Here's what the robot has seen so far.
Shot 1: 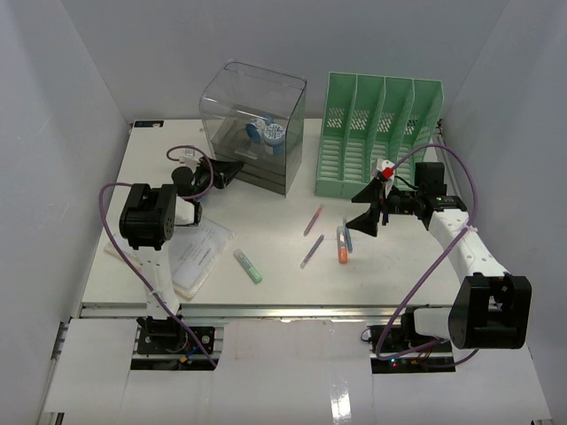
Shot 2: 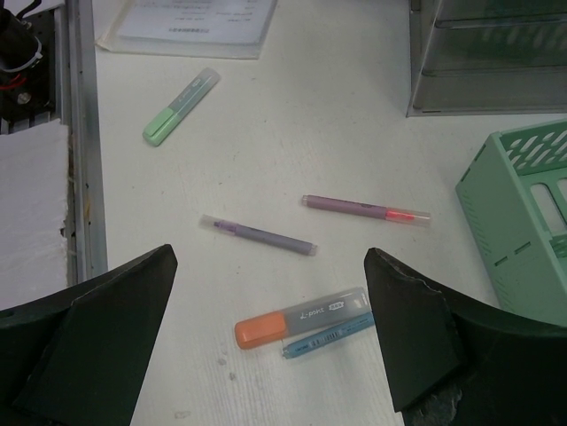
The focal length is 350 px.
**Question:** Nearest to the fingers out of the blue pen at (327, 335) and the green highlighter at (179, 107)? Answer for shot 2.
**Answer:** The blue pen

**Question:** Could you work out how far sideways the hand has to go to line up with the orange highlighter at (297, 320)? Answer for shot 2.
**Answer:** Right 1.8 centimetres

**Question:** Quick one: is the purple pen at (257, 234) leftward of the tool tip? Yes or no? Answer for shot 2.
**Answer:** Yes

